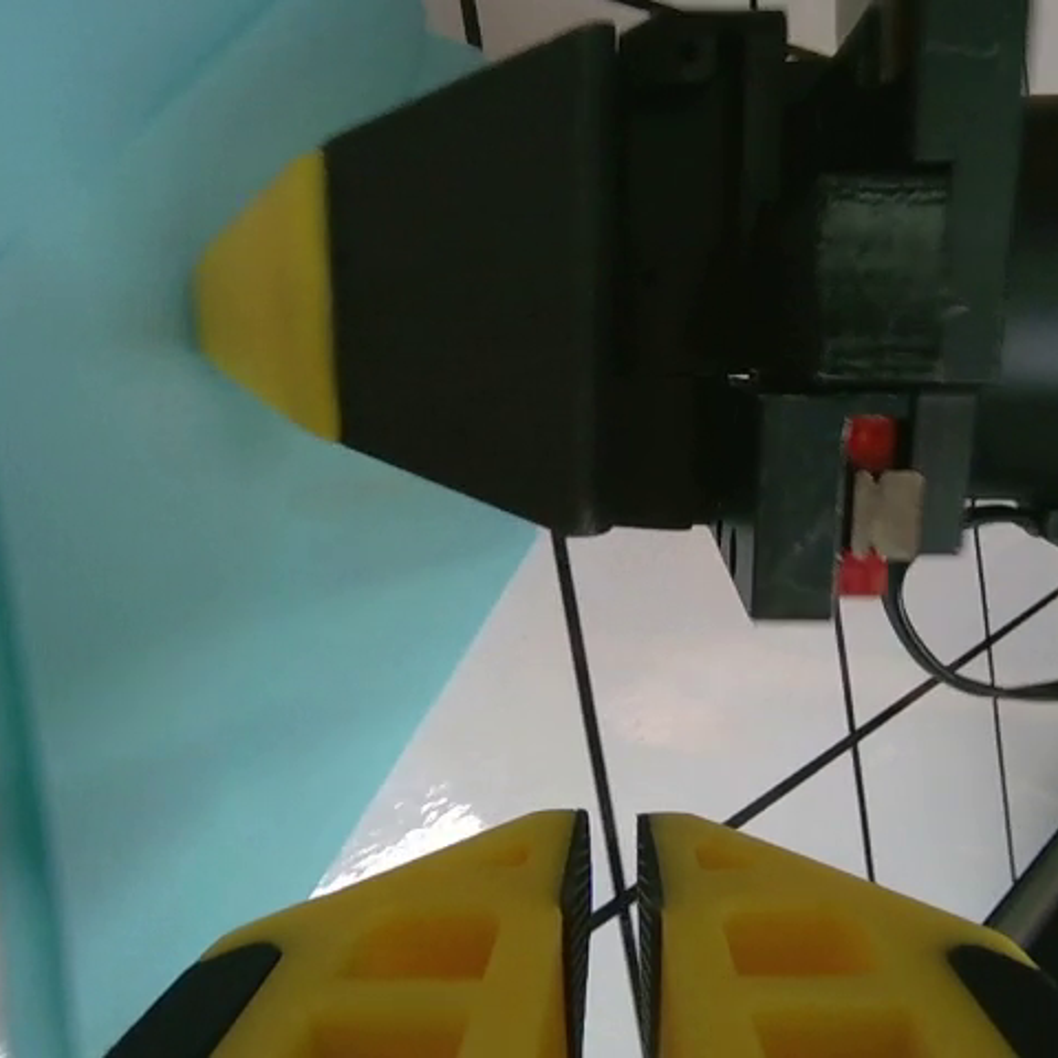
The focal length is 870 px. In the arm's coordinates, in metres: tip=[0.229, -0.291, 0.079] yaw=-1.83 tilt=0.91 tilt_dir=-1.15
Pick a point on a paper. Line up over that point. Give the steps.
Paper: at (164, 662)
Going straight down, the gripper lands at: (309, 759)
Error right in the picture ≈ -0.023 m
Error up in the picture ≈ 0.018 m
Picture right, in the arm's axes = (cos(yaw), sin(yaw)) = (cos(-1.83), sin(-1.83)) = (-0.256, -0.967)
Picture up, in the arm's axes = (-sin(yaw), cos(yaw)) = (0.967, -0.256)
Move = error right * picture right + error up * picture up = -0.023 * (-0.256, -0.967) + 0.018 * (0.967, -0.256) = (0.023, 0.018) m
Goal = tip + move = (0.229, -0.291) + (0.023, 0.018) = (0.252, -0.273) m
Distance to move = sqrt(0.023^2 + 0.018^2) = 0.029 m
Lined up before moving (within 0.02 m)? 0.029 >= 0.02, so no
